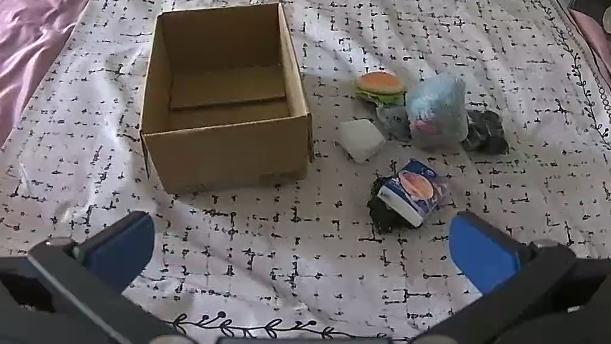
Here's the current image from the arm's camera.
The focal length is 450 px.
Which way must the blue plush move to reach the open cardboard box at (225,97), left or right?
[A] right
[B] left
[B] left
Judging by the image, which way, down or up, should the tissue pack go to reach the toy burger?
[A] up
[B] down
[A] up
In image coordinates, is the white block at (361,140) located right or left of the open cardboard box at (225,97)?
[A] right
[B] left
[A] right
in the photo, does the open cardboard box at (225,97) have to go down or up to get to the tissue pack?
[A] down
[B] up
[A] down
